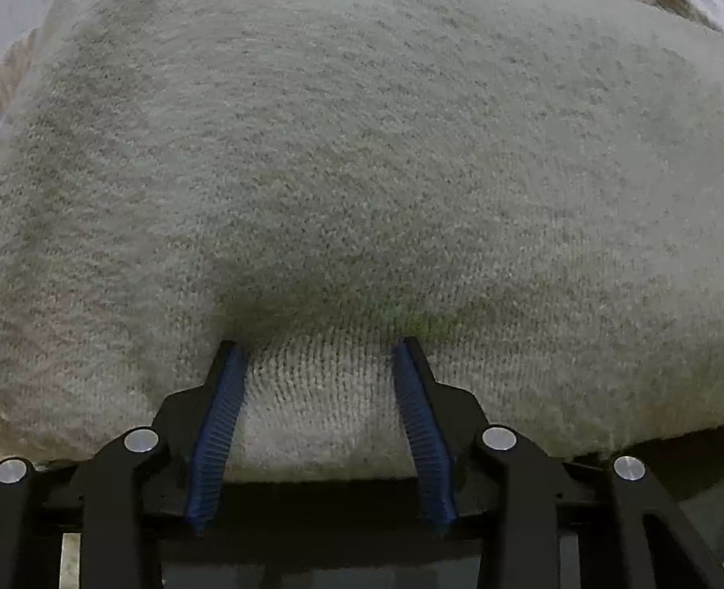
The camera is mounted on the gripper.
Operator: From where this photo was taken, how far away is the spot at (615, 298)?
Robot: About 12.0 centimetres
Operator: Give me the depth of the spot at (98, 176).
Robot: About 11.2 centimetres
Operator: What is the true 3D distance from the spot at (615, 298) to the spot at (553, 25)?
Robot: About 11.0 centimetres
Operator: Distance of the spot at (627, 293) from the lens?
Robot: About 12.0 centimetres
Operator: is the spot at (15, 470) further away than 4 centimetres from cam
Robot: Yes
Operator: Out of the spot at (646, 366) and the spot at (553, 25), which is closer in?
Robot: The spot at (646, 366)
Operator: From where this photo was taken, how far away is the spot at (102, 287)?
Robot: About 10.7 centimetres
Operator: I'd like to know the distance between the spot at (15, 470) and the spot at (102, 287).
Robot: About 5.9 centimetres
